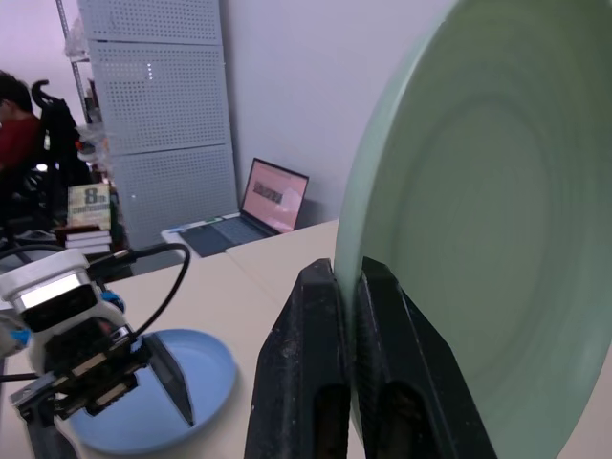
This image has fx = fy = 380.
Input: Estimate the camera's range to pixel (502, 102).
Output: In camera coordinates, pixel (502, 102) has a depth of 12.8 cm.
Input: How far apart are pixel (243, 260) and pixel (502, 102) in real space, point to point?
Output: In the real scene, pixel (243, 260) and pixel (502, 102) are separated by 66.6 cm, point to point.
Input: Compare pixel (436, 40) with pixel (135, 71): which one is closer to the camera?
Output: Of pixel (436, 40) and pixel (135, 71), nearest the camera position is pixel (436, 40).
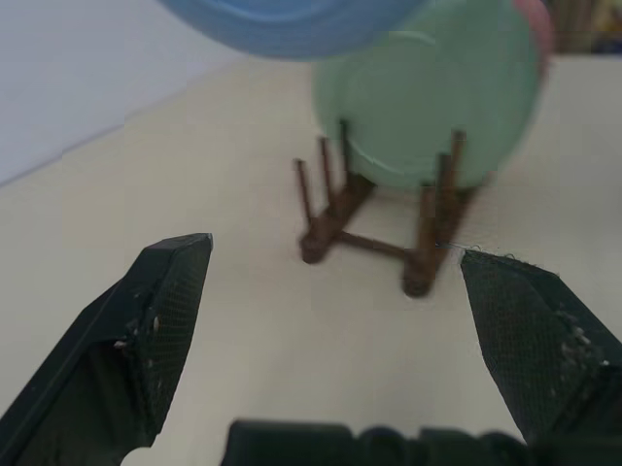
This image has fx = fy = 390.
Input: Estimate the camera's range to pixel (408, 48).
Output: In camera coordinates, pixel (408, 48) has a depth of 25.8 cm.
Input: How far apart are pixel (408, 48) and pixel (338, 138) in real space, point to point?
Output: In the real scene, pixel (408, 48) and pixel (338, 138) are separated by 9.6 cm, point to point.
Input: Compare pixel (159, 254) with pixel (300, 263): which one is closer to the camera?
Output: Of pixel (159, 254) and pixel (300, 263), nearest the camera position is pixel (159, 254).
